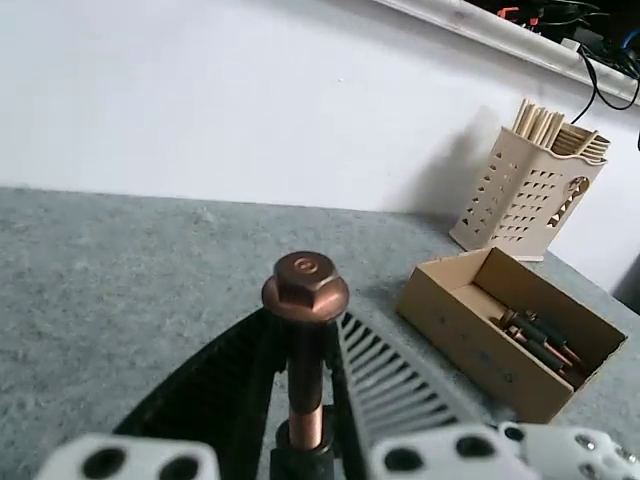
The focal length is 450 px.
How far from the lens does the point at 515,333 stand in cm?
42.1

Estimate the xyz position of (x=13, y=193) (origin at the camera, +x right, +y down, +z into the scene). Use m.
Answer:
(-0.261, -0.040, 0.385)

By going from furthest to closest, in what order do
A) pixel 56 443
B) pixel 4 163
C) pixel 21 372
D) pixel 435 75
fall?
pixel 435 75, pixel 4 163, pixel 21 372, pixel 56 443

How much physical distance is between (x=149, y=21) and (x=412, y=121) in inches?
12.35

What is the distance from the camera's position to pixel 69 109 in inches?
15.00

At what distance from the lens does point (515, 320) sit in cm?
44.0

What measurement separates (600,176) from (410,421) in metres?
0.870

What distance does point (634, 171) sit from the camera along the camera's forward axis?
2.742ft

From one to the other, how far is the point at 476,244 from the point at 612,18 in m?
0.442

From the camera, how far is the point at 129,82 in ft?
1.281

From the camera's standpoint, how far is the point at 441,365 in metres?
0.370

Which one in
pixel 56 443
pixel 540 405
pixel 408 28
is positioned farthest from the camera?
pixel 408 28

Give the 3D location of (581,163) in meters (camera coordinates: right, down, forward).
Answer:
(0.318, -0.093, 0.551)

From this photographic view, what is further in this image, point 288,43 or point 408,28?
point 408,28

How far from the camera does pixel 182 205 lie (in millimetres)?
456

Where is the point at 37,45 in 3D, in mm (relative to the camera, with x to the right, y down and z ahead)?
(-217, -150, 346)

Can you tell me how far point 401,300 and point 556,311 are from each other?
168 mm

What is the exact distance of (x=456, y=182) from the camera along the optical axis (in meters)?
0.652

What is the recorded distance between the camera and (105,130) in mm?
403

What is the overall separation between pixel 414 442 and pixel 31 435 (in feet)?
0.732

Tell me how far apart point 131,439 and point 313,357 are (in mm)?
48

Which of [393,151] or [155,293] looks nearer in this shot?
[155,293]

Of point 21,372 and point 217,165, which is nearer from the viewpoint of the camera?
point 21,372
